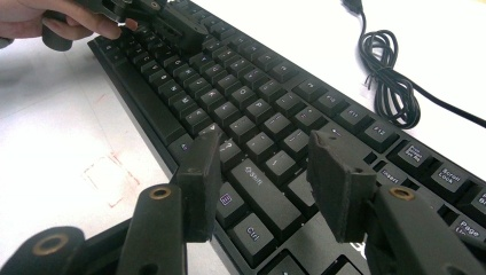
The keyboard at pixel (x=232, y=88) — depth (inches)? 7.6 in.
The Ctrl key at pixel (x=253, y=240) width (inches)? 0.7 in.
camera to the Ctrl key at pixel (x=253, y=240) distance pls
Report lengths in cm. 12.4 cm.
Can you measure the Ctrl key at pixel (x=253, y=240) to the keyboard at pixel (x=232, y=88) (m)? 0.112 m.
